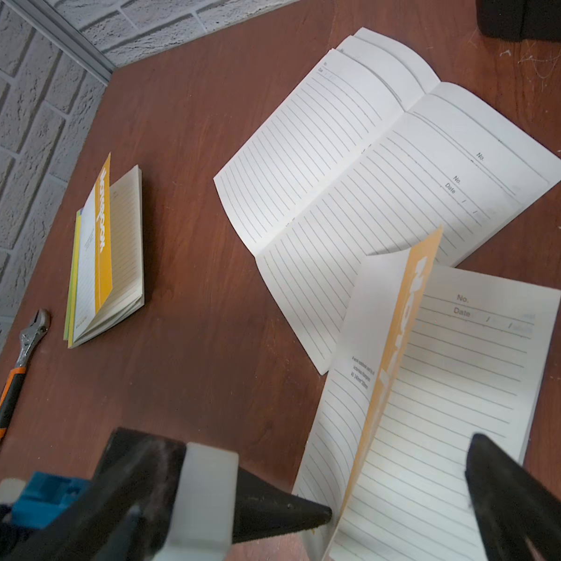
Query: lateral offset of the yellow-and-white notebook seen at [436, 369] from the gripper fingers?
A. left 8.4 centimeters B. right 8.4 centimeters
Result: B.
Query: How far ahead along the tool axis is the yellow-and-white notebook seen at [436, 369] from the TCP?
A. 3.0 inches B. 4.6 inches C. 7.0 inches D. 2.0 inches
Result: B.
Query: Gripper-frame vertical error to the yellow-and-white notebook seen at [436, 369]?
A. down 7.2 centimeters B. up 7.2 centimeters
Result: A.
